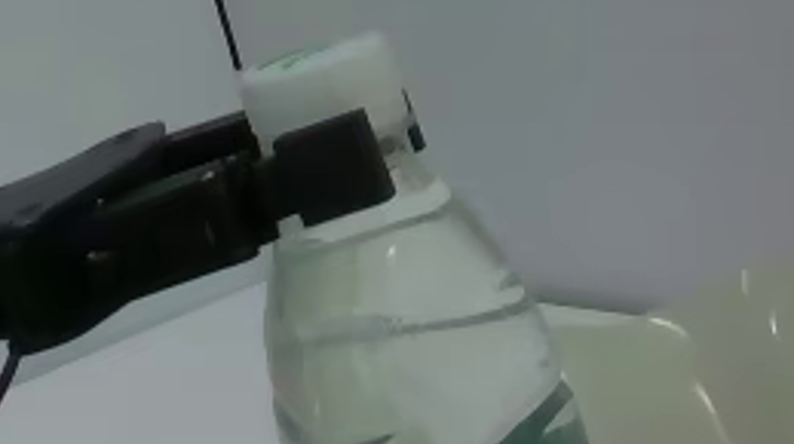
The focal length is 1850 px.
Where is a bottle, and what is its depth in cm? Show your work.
Location: (433, 436)
Endpoints: (283, 442), (556, 358)
Apparent size = √((556 - 283)² + (442 - 358)²) = 286 px
Real size ≈ 5.6 cm
Depth = focal length × real size / apparent size = 1850 × 5.6 / 286 = 36.2 cm
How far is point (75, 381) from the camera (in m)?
0.928
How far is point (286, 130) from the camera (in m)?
0.369
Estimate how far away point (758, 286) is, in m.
0.592
